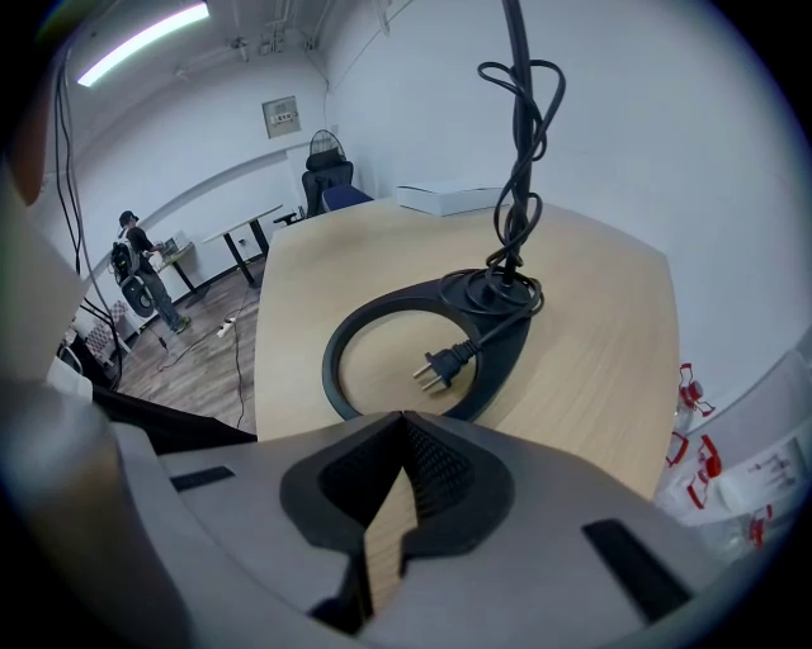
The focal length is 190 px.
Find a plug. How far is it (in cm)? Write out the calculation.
Position in the image: (444, 364)
Edges: (432, 354), (458, 374)
Apparent size = √((458 − 432)² + (374 − 354)²) = 33 px
Actual size ≈ 2.4 cm
Depth = focal length × actual size ÷ apparent size = 190 × 2.4 ÷ 33 = 13.8 cm
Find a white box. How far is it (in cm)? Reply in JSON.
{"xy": [447, 197], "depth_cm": 43.2}
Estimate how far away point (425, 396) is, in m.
0.14
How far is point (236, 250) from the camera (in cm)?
169.9
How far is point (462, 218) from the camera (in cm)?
43.6
